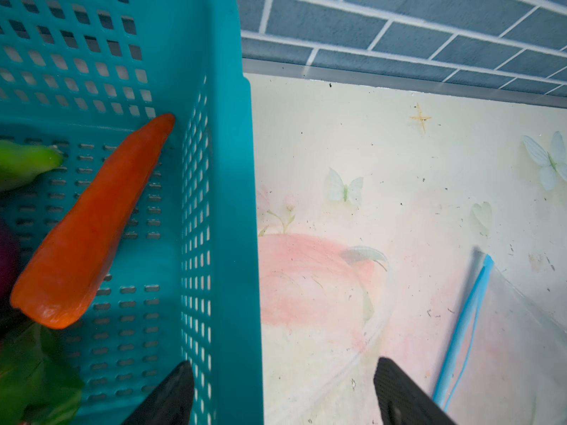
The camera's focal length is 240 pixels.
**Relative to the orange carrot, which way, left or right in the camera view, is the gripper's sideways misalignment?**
right

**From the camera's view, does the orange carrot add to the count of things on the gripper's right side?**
no

